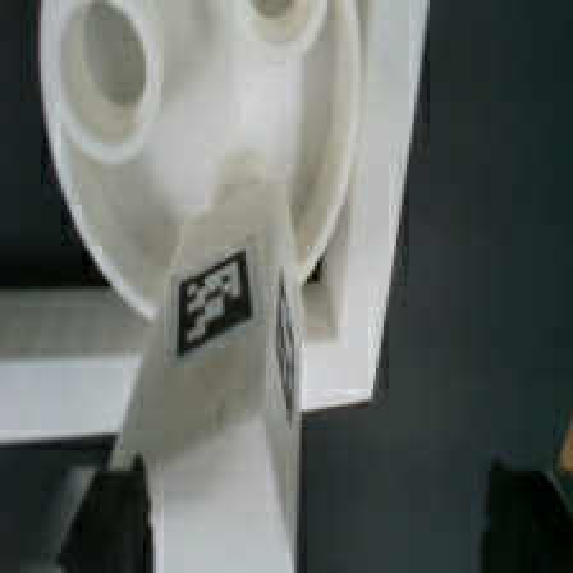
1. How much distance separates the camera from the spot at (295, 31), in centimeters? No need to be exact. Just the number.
14
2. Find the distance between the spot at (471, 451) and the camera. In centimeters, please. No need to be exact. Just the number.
25
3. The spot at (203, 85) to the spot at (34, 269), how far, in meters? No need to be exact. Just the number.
0.08
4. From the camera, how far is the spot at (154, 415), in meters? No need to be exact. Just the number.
0.09
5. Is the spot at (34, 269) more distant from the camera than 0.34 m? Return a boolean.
false
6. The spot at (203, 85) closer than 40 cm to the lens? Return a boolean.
true
